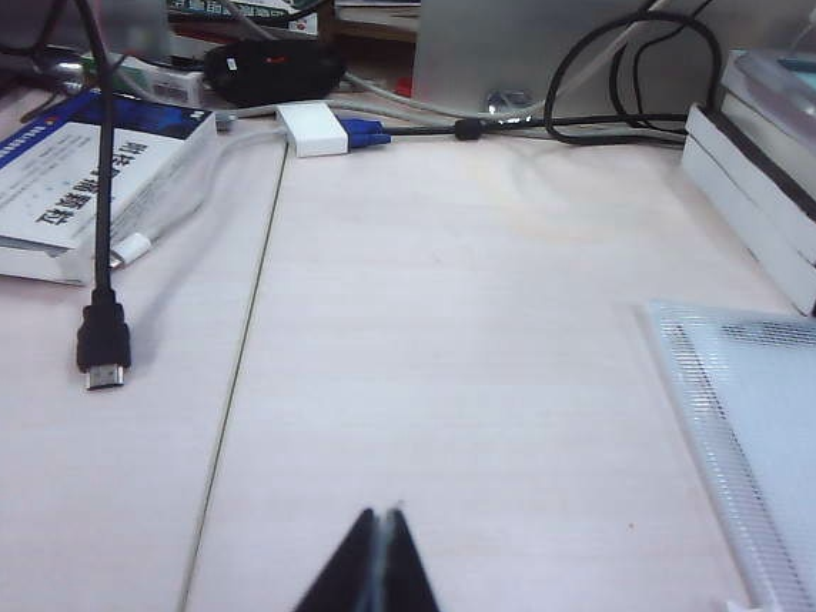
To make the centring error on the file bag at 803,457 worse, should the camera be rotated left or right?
Left.

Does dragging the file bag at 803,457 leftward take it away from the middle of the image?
No.

